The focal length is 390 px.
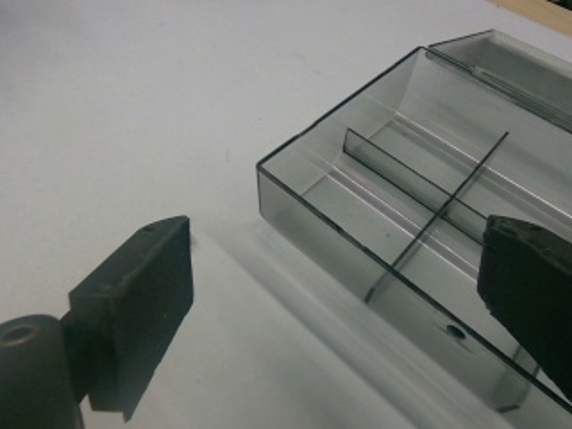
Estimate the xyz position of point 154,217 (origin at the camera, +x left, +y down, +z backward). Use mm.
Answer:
(63, 1, -190)

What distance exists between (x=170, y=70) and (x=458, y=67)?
0.175m

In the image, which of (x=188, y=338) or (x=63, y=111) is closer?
(x=188, y=338)

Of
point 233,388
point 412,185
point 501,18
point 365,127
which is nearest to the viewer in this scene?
point 233,388

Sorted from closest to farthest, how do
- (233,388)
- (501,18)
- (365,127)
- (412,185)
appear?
(233,388), (412,185), (365,127), (501,18)

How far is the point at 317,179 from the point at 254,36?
0.464 ft

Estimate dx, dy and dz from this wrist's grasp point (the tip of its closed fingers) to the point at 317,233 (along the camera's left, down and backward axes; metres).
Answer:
(0.001, 0.001, -0.036)

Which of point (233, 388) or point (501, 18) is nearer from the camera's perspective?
point (233, 388)

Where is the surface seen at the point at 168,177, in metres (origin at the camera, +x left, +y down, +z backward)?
(0.060, -0.019, -0.204)

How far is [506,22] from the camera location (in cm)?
30.8

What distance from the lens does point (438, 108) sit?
0.220m

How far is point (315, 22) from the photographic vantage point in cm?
29.5

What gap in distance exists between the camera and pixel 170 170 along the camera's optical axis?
20.7 cm

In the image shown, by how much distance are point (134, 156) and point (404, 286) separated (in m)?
0.157

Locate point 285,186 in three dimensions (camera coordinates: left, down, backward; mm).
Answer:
(0, -10, -145)

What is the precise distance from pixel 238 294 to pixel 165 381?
0.044 metres

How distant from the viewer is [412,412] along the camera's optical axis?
0.145 metres

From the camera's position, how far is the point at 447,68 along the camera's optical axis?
0.199 m

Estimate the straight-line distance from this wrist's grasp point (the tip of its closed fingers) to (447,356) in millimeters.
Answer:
66

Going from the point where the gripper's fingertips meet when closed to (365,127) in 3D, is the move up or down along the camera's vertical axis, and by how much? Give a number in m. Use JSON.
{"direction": "up", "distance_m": 0.053}

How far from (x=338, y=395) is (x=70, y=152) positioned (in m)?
0.181

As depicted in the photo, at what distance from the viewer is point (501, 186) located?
0.205 m

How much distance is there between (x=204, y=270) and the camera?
0.573ft

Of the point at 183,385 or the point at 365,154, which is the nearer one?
the point at 183,385

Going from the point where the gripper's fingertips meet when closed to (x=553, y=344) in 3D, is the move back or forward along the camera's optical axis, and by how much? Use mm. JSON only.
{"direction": "back", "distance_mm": 40}

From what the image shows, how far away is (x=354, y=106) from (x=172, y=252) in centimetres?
12.6

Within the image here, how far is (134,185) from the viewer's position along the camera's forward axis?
0.200 m
